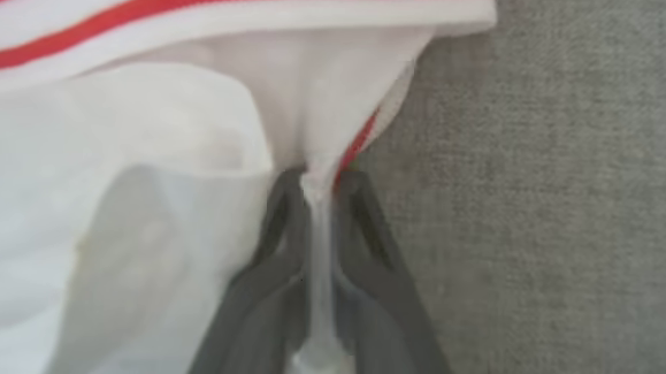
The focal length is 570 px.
[request] How far back from the lens is the spot at pixel (442, 165)? (in centimetres) Answer in a sentence.
[reply] I'd estimate 9.5 centimetres.
[request] How far back from the lens is the spot at pixel (609, 244)? (in centimetres) Answer in a sentence.
[reply] I'd estimate 9.1 centimetres.
[request] How far back from the lens is the spot at pixel (633, 310)? (in centimetres) Answer in a sentence.
[reply] I'd estimate 9.0 centimetres.
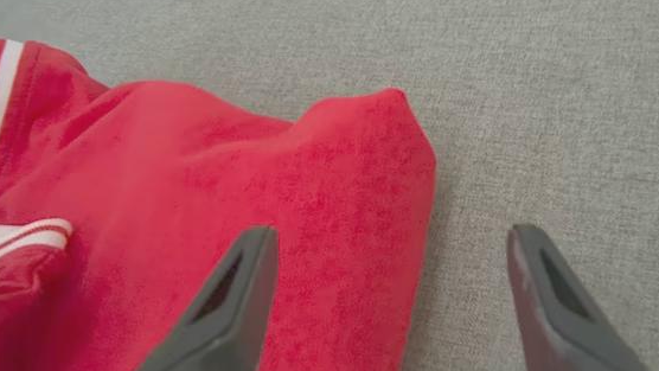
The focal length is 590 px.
[request] How far back from the lens is the spot at pixel (413, 176)? (in centimetres) Answer in a sentence.
[reply] I'd estimate 15.8 centimetres.
[request] How far back from the lens is the spot at pixel (13, 245)? (in centimetres) Answer in a sentence.
[reply] I'd estimate 17.4 centimetres.
[request] How far back from the lens is the spot at pixel (610, 357)? (in centimetres) Answer in a sentence.
[reply] I'd estimate 7.3 centimetres.
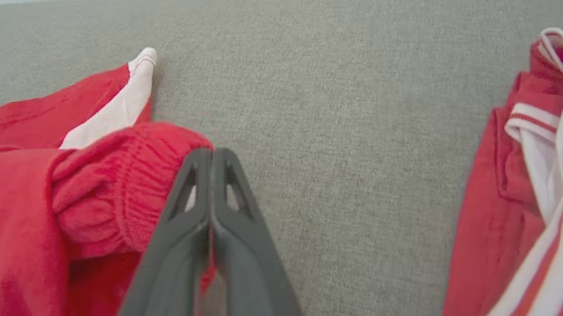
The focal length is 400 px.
[request] How far back from the lens is the spot at pixel (192, 66)? (in centimetres) Answer in a sentence.
[reply] I'd estimate 27.4 centimetres.
[request] How far back from the lens is the spot at pixel (374, 142)? (in centimetres) Answer in a sentence.
[reply] I'd estimate 20.8 centimetres.
[request] How far back from the lens is the spot at pixel (267, 290)? (in centimetres) Answer in a sentence.
[reply] I'd estimate 6.7 centimetres.
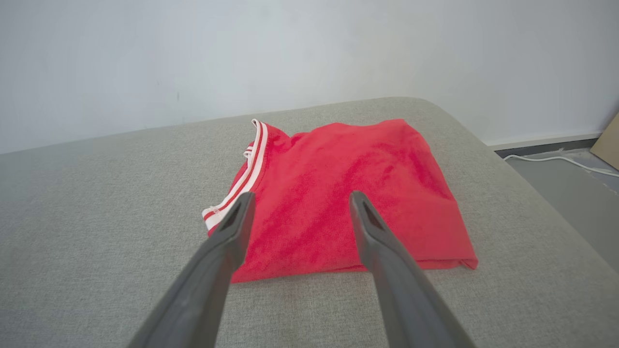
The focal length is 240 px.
[request] How far back from the lens is the spot at pixel (134, 219)? (in centimetres) Answer in a sentence.
[reply] I'd estimate 24.5 centimetres.
[request] How far back from the lens is the spot at pixel (354, 285)? (in centimetres) Answer in a sentence.
[reply] I'd estimate 18.0 centimetres.
[request] How far back from the lens is the spot at pixel (435, 57)? (in centimetres) Answer in a sentence.
[reply] I'd estimate 54.5 centimetres.
